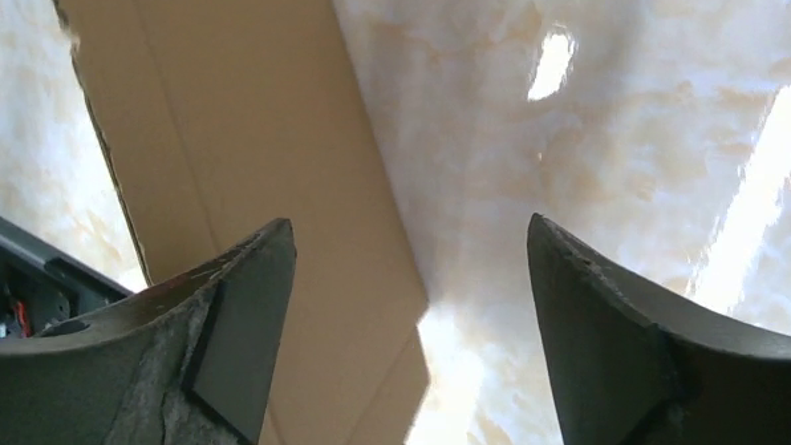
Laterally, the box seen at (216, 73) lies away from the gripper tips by 2.8 inches to the left.
